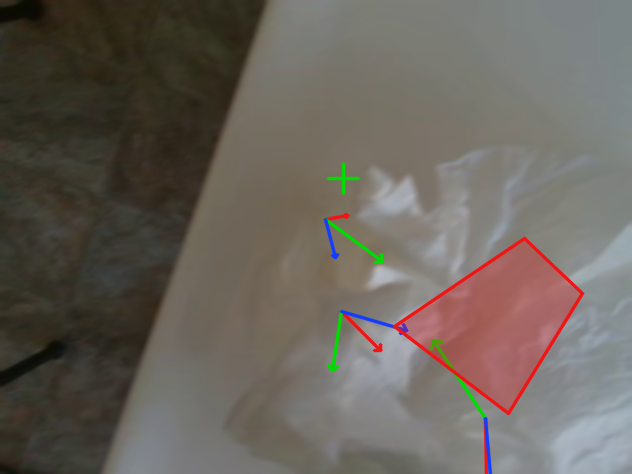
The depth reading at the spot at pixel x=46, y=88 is 90 cm.
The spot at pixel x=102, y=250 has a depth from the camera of 97 cm.
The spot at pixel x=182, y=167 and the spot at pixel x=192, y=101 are 10 cm apart.
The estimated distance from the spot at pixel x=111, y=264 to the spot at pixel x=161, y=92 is 29 cm.
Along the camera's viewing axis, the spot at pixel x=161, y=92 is 91 cm out.
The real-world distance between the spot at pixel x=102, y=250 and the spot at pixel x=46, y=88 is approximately 26 cm.
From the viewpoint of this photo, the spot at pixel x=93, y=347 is 102 cm away.
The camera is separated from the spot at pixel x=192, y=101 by 92 cm.
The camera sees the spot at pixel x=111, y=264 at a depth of 98 cm.
